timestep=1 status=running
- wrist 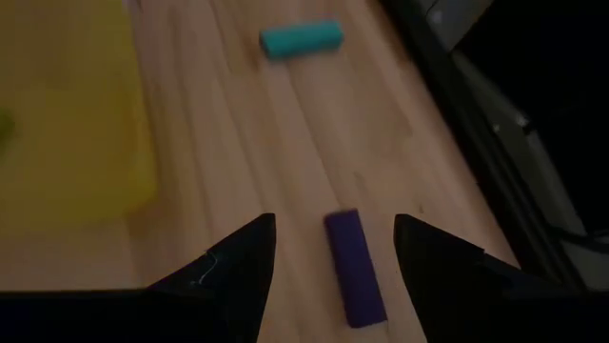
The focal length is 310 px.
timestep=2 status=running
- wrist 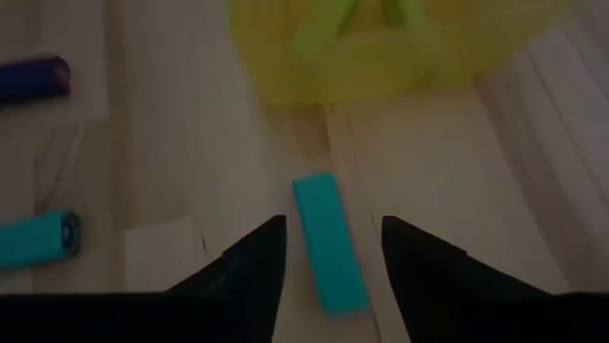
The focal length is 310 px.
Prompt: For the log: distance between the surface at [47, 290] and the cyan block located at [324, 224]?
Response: Around 160 millimeters

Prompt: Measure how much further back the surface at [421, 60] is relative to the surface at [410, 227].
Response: Around 85 millimeters

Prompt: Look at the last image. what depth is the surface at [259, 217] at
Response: Around 186 millimeters

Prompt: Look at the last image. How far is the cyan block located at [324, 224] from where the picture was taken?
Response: Around 173 millimeters

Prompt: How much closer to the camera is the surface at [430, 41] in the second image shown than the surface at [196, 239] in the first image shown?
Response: 46 millimeters

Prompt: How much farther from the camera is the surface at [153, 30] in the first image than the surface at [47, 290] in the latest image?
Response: 91 millimeters

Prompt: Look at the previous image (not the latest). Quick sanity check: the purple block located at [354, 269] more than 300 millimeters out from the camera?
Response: No

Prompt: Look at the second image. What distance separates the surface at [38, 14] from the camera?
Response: Around 231 millimeters

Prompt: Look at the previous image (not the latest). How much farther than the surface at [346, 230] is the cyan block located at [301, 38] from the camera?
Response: Around 59 millimeters

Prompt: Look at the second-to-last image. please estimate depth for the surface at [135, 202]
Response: Around 204 millimeters

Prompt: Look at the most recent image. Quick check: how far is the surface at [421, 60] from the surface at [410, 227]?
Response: Around 122 millimeters

